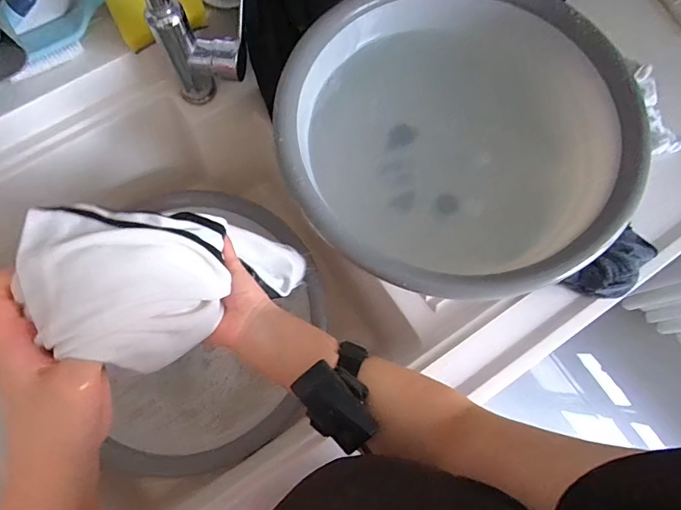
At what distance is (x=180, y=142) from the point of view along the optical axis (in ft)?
2.090

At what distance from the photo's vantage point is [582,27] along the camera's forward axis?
1.568 feet

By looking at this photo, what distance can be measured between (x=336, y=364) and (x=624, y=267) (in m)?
0.343

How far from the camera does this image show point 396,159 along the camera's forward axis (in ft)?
1.779

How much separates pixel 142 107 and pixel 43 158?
0.143 meters

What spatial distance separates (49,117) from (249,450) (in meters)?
0.503

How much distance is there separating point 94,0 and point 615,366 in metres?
2.081

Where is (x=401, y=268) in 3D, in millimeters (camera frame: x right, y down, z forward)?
(57, 13, 402)

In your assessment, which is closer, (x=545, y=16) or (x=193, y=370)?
(x=545, y=16)

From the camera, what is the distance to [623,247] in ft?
1.572

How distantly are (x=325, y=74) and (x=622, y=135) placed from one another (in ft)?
1.081

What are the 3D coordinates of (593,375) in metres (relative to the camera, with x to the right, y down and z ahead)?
(1.429, 0.685, 2.429)

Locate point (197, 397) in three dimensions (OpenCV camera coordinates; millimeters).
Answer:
(-205, 204, 605)

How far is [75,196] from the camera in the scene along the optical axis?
612 mm

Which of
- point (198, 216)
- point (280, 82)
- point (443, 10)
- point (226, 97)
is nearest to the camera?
point (198, 216)

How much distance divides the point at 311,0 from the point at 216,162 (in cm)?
26.3

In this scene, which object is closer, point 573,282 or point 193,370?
point 573,282

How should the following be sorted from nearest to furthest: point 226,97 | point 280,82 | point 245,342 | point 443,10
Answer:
point 245,342
point 280,82
point 443,10
point 226,97

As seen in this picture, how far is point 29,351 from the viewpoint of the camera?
254 millimetres

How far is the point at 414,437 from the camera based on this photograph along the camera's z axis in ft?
1.065

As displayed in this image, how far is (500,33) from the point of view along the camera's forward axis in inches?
19.88

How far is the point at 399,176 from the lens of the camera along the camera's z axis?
21.24 inches

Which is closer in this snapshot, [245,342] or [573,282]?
[245,342]
